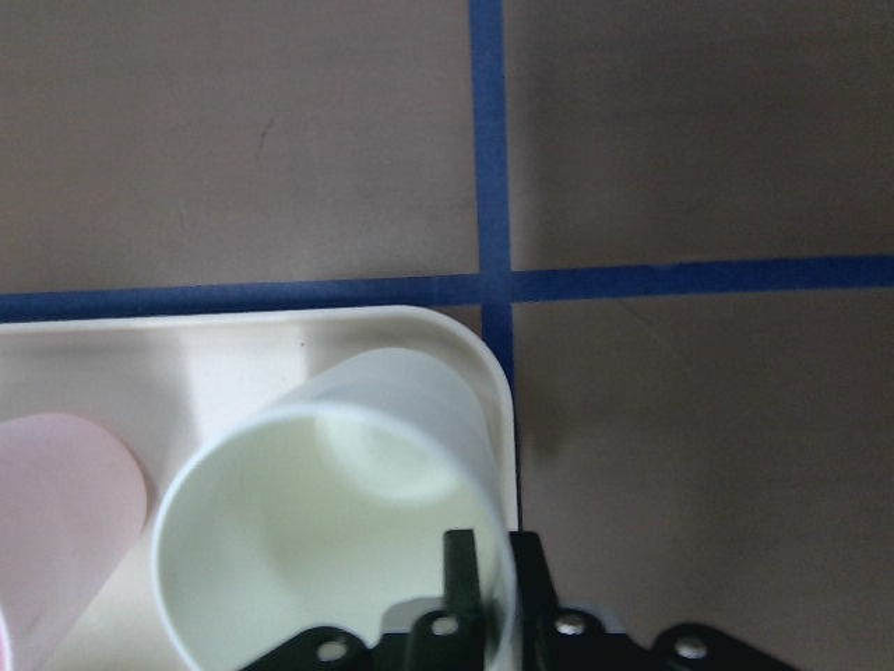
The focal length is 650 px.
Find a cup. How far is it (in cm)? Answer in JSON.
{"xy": [309, 520], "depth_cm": 20.0}
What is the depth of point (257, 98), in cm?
19.9
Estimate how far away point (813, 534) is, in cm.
21.5
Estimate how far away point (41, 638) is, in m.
0.155
